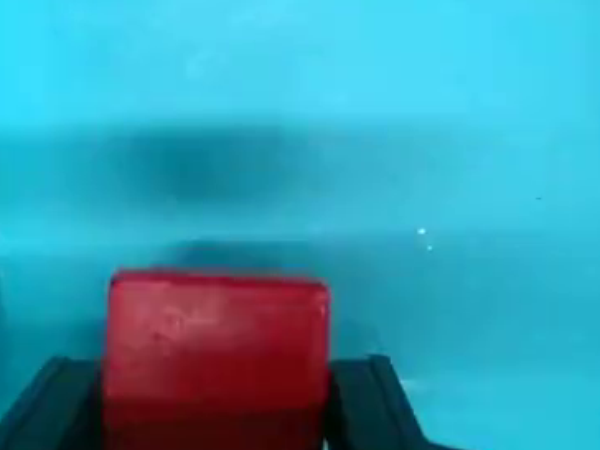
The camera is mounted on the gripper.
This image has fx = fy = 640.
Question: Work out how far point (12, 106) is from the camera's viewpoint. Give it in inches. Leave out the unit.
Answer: 7.9

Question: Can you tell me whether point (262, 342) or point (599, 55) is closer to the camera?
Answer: point (262, 342)

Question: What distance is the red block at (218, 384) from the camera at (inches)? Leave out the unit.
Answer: 5.0

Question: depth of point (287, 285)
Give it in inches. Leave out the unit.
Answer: 5.0

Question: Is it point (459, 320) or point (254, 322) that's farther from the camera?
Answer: point (459, 320)

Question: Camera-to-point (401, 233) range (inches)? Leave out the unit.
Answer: 9.0

